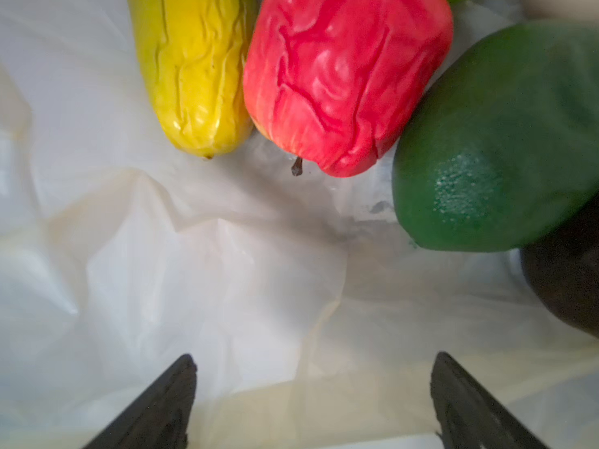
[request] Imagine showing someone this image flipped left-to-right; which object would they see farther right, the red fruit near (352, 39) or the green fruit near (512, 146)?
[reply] The red fruit
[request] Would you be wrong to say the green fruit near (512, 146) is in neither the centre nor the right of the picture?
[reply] Yes
